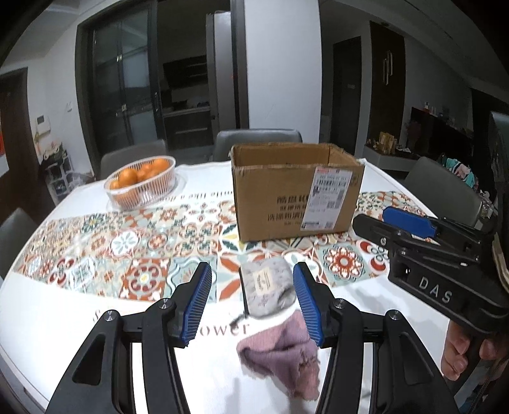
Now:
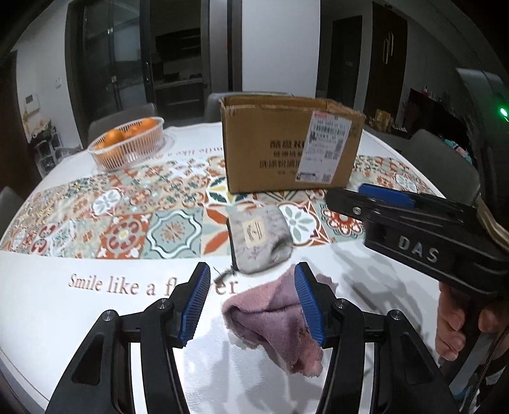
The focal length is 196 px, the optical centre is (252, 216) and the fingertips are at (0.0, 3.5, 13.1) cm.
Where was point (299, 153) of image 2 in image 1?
[303, 206]
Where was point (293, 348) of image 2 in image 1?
[295, 379]
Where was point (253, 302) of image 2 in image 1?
[262, 342]
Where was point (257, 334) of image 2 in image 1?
[265, 368]
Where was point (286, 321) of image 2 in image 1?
[290, 357]
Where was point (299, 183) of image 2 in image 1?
[304, 231]
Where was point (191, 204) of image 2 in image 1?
[205, 252]
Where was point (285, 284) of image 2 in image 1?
[289, 328]
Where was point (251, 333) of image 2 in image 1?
[260, 368]
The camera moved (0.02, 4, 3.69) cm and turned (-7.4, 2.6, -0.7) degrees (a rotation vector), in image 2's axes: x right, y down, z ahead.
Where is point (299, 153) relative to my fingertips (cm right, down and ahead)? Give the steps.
Match in image 1: (303, 206)
Lens distortion: too large to triangulate
Depth by eye ≈ 29.2 cm
Right of the camera ≈ 7.4 cm
Down from the camera ≈ -10.0 cm
Offset = (right, down, depth) − fingertips = (7.4, -10.0, 29.2) − (0.0, 3.5, 13.1) = (7.4, -13.5, 16.1) cm
Would closing now pinch that exact spot? no
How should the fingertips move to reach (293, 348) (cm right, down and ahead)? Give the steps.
Match in image 1: (295, 379)
Lens distortion: too large to triangulate
Depth by eye ≈ 14.2 cm
Right of the camera ≈ 3.7 cm
Down from the camera ≈ 11.6 cm
Offset = (right, down, depth) − fingertips = (3.7, 11.6, 14.2) − (0.0, 3.5, 13.1) = (3.7, 8.1, 1.1) cm
Would closing now pinch that exact spot? no
